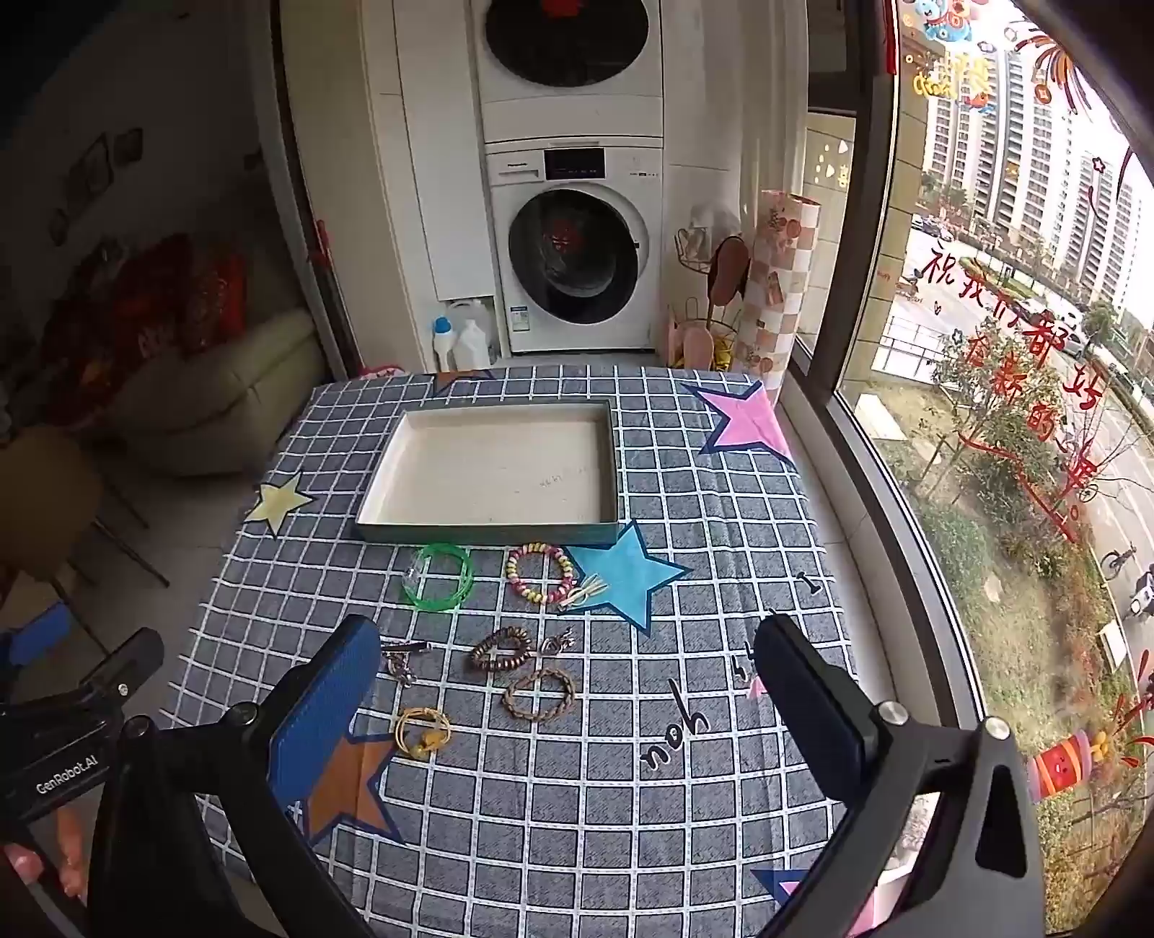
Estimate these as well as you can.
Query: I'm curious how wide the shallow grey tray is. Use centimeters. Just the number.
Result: 30.2
